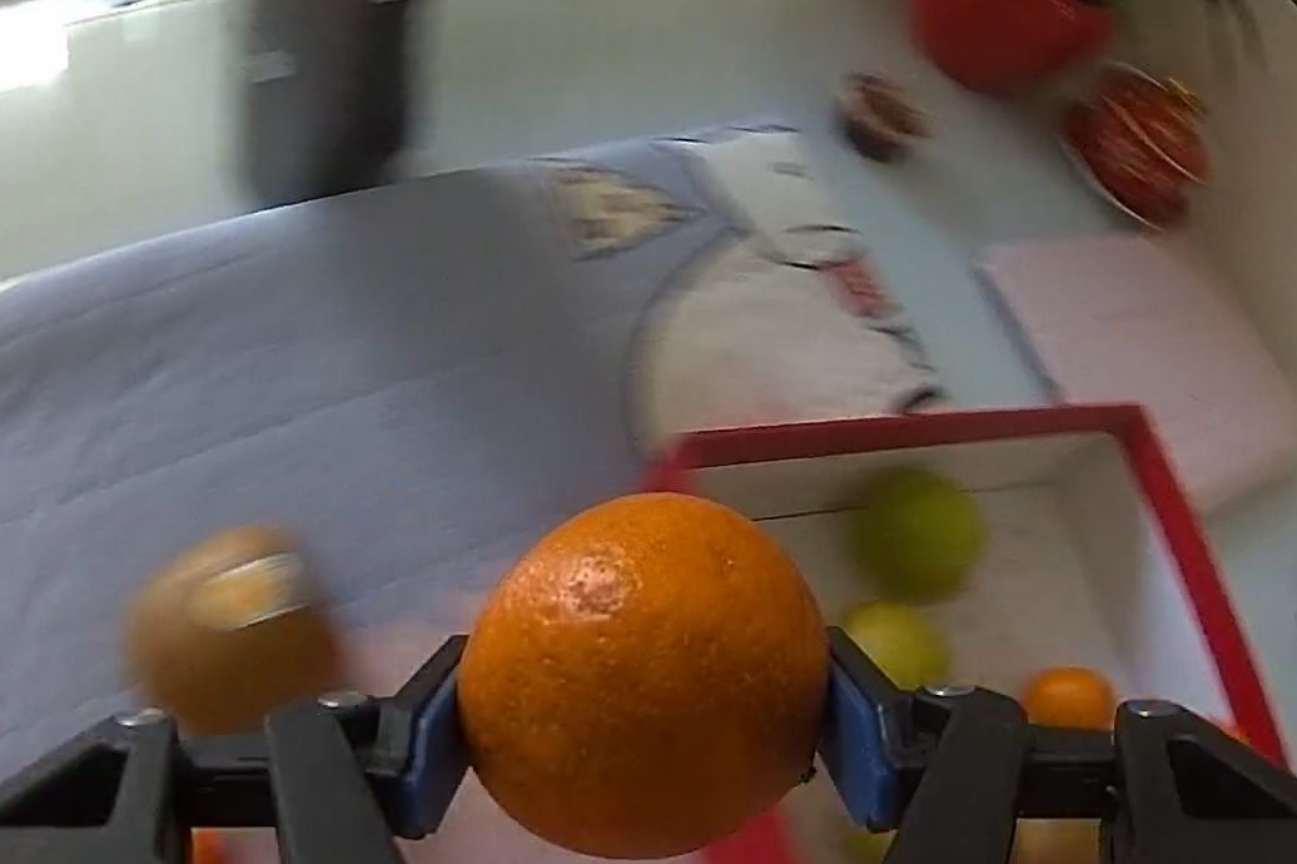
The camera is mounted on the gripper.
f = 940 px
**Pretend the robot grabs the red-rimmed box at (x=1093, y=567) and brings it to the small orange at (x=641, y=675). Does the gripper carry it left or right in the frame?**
left

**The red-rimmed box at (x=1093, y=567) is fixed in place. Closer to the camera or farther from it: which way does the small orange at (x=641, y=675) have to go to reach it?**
farther

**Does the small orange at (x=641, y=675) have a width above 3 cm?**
yes

